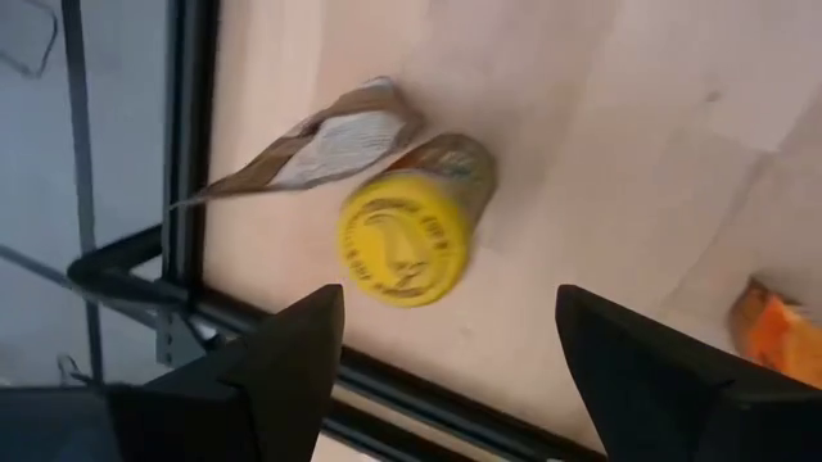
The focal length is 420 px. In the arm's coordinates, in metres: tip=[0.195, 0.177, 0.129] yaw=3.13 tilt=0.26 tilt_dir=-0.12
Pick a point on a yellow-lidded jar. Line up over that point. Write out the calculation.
Yellow-lidded jar: pixel (400, 240)
Spot straight below the gripper: (470, 263)
Offset right in the picture ≈ -0.023 m
Offset up in the picture ≈ 0.008 m
Picture right, in the arm's axes = (cos(yaw), sin(yaw)) = (cos(3.13), sin(3.13)) = (-1.000, 0.012)
Picture up, in the arm's axes = (-sin(yaw), cos(yaw)) = (-0.012, -1.000)
Move = offset right · picture right + offset up · picture up = -0.023 · (-1.000, 0.012) + 0.008 · (-0.012, -1.000) = (0.023, -0.008) m
Target = tip + move = (0.195, 0.177) + (0.023, -0.008) = (0.218, 0.169) m
Length of the move = √(0.023² + (-0.008)²) = 0.024 m
Lined up before the move (within 0.02 m)? 0.024 ≥ 0.02, so no
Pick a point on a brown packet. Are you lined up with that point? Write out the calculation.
Brown packet: pixel (315, 144)
Spot straight below the gripper: (470, 263)
Offset right in the picture ≈ -0.067 m
Offset up in the picture ≈ 0.035 m
Picture right, in the arm's axes = (cos(yaw), sin(yaw)) = (cos(3.13), sin(3.13)) = (-1.000, 0.012)
Picture up, in the arm's axes = (-sin(yaw), cos(yaw)) = (-0.012, -1.000)
Move = offset right · picture right + offset up · picture up = -0.067 · (-1.000, 0.012) + 0.035 · (-0.012, -1.000) = (0.067, -0.036) m
Target = tip + move = (0.195, 0.177) + (0.067, -0.036) = (0.262, 0.141) m
Length of the move = √(0.067² + (-0.036)²) = 0.076 m
Lined up (within 0.02 m)? 0.076 ≥ 0.02, so no
